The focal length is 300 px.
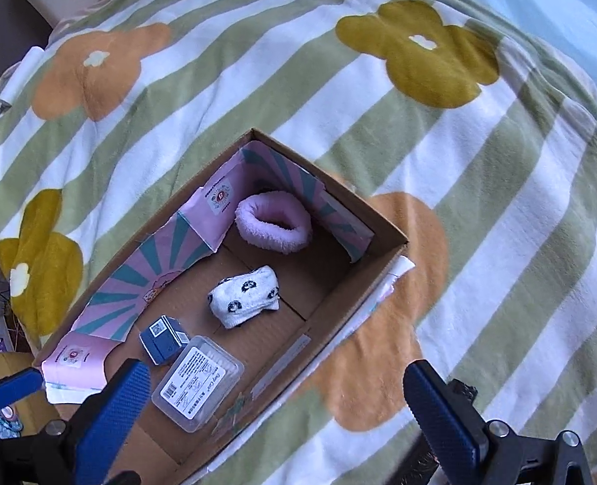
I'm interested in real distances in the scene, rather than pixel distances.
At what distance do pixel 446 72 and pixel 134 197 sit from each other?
17.84 inches

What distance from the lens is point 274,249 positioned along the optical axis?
29.2 cm

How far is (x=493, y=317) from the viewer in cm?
27.6

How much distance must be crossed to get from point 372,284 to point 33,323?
0.439 metres

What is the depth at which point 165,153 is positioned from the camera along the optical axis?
0.352 metres

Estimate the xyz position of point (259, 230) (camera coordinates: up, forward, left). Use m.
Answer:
(0.011, 0.275, 0.036)

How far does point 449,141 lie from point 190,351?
370 mm

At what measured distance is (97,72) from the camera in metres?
0.395

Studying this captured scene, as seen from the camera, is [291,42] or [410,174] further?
[291,42]

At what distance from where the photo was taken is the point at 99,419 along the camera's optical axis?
2.39 inches

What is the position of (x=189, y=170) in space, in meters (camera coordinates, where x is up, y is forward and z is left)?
(0.090, 0.344, 0.131)

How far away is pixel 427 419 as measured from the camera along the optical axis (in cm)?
8.2

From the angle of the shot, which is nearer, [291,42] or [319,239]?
[319,239]

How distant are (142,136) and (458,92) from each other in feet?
1.413

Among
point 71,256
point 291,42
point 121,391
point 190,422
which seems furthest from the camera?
point 291,42

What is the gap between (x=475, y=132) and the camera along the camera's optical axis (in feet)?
1.036

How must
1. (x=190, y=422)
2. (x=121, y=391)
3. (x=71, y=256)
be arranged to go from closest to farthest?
(x=121, y=391), (x=190, y=422), (x=71, y=256)

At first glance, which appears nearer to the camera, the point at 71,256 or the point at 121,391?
the point at 121,391

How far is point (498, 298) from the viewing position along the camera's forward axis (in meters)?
0.280

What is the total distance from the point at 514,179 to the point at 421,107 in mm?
147

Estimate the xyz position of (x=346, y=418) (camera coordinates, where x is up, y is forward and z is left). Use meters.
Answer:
(-0.172, 0.260, -0.051)

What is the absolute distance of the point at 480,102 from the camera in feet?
1.058

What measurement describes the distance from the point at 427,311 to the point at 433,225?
0.093 metres
